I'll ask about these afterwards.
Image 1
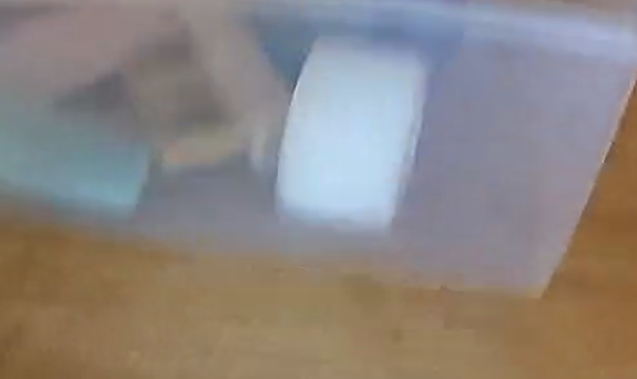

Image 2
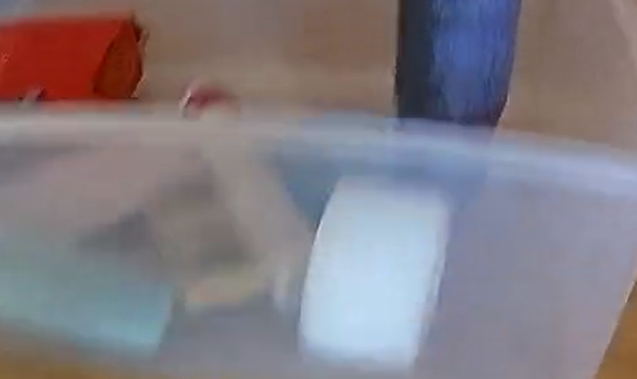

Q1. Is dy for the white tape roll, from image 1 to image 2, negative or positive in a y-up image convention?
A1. Negative.

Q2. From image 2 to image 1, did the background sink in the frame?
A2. No.

